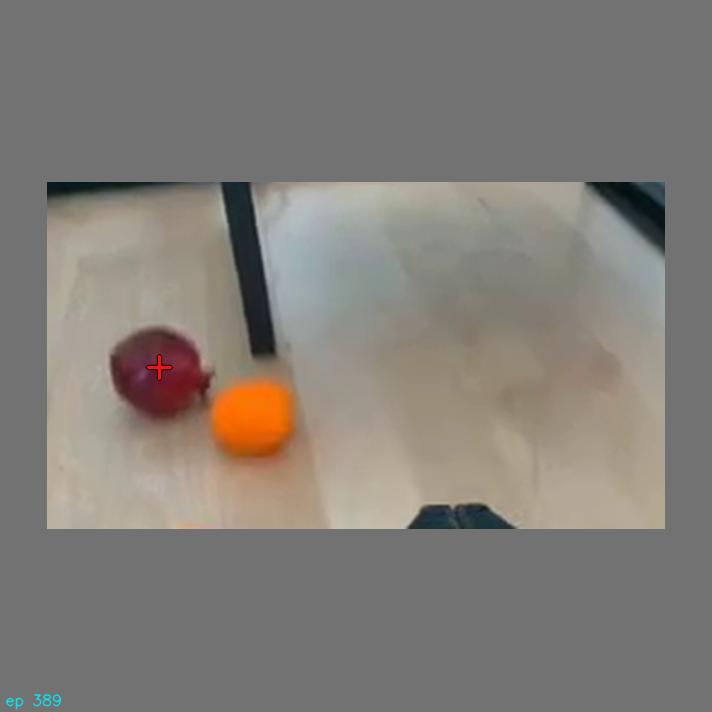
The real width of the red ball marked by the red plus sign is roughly 2 in.
